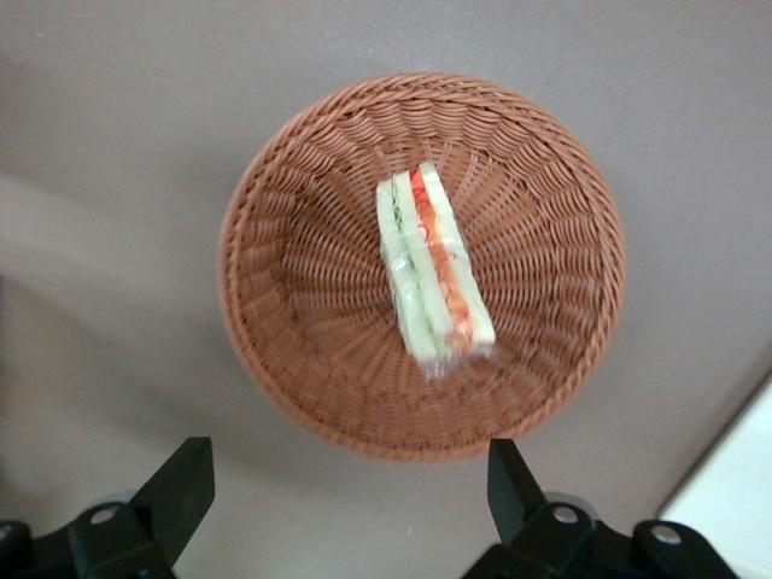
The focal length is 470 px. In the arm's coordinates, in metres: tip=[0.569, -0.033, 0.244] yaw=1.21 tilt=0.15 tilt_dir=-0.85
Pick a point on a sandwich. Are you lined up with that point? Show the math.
Sandwich: pixel (433, 268)
Going straight down, the gripper lands at: (391, 280)
Offset right in the image ≈ 0.030 m
Offset up in the image ≈ 0.030 m
Image right, in the arm's axes = (cos(yaw), sin(yaw)) = (cos(1.21), sin(1.21)) = (0.353, 0.936)
Image up, in the arm's axes = (-sin(yaw), cos(yaw)) = (-0.936, 0.353)
Move = offset right × image right + offset up × image up = 0.030 × (0.353, 0.936) + 0.030 × (-0.936, 0.353) = (-0.017, 0.039) m
Goal = tip + move = (0.569, -0.033) + (-0.017, 0.039) = (0.552, 0.006) m
Length of the move = √((-0.017)² + 0.039²) = 0.043 m
Lined up (within 0.02 m)? 0.043 ≥ 0.02, so no
